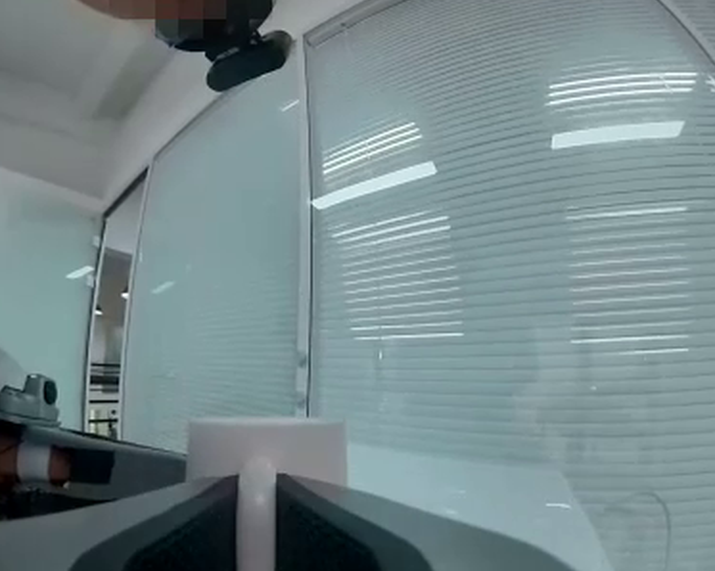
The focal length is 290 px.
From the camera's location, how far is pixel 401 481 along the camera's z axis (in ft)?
1.633

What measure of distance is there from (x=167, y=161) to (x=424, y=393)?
1584 mm

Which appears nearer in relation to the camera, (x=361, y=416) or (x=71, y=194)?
(x=361, y=416)

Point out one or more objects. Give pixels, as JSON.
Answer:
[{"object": "handle", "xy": [253, 545]}, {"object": "cup", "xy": [267, 445]}]

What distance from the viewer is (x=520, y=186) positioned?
0.564 m

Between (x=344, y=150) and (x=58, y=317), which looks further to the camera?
(x=58, y=317)

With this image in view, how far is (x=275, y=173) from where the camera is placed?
85.6 cm

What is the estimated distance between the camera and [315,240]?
0.731m

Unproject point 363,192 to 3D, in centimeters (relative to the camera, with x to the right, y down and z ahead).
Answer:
(1.9, -22.4, 71.8)

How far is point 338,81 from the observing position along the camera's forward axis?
85.7 centimetres

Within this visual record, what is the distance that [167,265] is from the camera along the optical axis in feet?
3.423

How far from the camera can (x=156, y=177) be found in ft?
4.319

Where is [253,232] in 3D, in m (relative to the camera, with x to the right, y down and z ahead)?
(-0.302, -0.167, 0.838)

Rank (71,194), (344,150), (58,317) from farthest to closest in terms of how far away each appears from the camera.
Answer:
(71,194) > (58,317) > (344,150)

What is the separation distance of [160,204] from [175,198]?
160 mm

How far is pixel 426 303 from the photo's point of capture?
0.586 metres

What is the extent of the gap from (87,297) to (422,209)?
2317mm

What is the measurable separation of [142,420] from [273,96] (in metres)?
1.417
